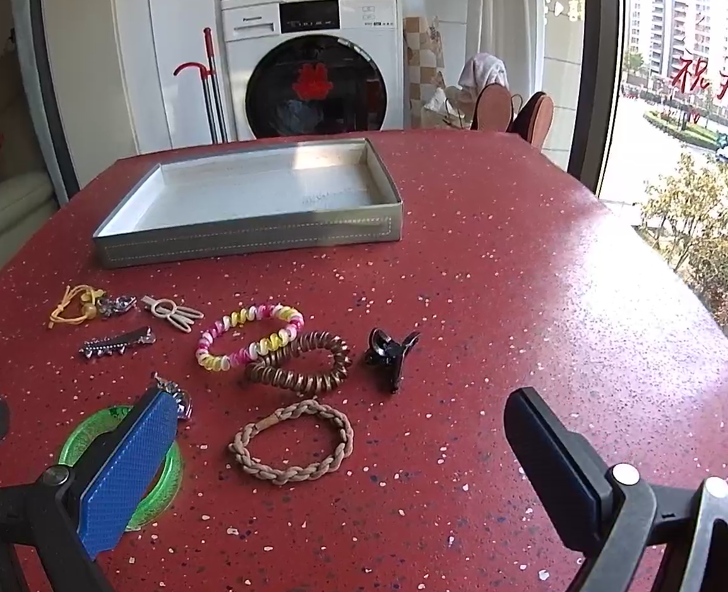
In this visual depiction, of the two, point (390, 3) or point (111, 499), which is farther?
point (390, 3)

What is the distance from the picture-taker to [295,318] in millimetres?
235

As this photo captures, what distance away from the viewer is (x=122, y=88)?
836 mm

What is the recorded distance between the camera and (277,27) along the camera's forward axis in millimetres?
1026

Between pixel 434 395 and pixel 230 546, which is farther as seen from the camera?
pixel 434 395

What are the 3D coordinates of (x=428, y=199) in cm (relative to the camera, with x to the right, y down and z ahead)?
(7.1, -10.3, 40.9)

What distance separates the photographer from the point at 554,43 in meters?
1.075

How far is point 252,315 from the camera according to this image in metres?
0.259

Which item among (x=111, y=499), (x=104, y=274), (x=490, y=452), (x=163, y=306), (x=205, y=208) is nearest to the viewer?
(x=111, y=499)

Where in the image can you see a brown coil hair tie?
[302,362]

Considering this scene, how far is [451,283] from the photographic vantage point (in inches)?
11.55

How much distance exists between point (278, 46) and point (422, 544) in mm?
1345

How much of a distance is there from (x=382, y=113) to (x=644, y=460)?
52.32 inches

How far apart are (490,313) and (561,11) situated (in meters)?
1.326

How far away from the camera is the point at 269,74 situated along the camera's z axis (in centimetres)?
112.9

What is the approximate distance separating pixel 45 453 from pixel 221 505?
0.126 m

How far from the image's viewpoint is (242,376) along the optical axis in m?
0.223

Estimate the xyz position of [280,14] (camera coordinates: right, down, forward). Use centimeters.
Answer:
(-25.8, -91.3, 99.7)
